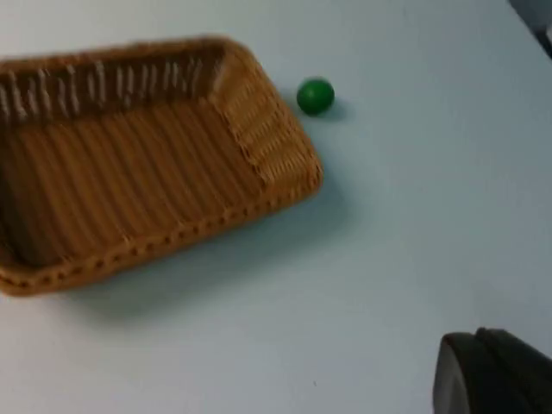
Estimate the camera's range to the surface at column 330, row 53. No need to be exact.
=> About 26 inches.
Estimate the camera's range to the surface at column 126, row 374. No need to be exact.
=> About 15 inches.
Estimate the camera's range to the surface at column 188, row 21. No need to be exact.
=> About 23 inches.
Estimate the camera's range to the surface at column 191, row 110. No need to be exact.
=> About 20 inches.
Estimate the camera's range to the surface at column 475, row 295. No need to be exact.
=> About 23 inches.
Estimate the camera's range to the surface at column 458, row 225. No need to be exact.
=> About 24 inches.
